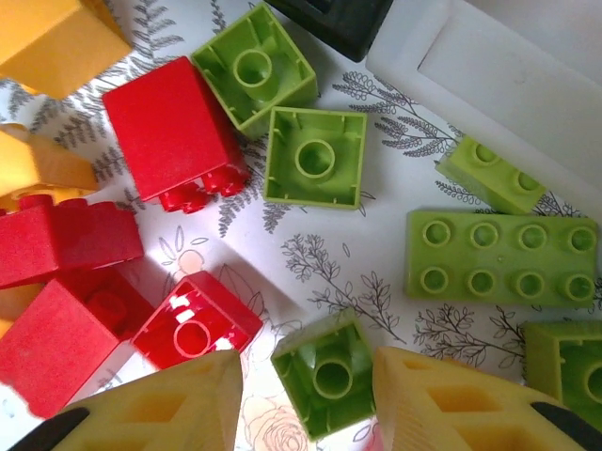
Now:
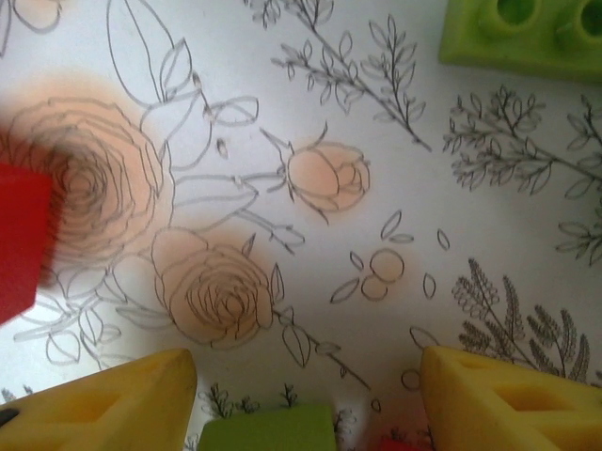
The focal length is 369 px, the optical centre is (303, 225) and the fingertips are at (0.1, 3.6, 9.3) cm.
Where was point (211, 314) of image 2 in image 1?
[278, 449]
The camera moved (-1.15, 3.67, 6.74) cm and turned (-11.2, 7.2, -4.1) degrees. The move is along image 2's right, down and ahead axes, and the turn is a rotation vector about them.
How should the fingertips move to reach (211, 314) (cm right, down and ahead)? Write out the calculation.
Match in image 1: (278, 449)
Lens distortion: too large to triangulate
Estimated depth ≈ 9.1 cm
Right of the camera = (x - centre x) * depth / focal length = (211 - 303) * 9.1 / 369 = -2.3 cm
Down from the camera = (y - centre y) * depth / focal length = (314 - 225) * 9.1 / 369 = 2.2 cm
Offset = (right, down, depth) - fingertips = (-2.3, 2.2, 9.1) - (0.1, 3.6, 9.3) = (-2.4, -1.4, -0.2) cm
Would the fingertips close on that exact spot? maybe
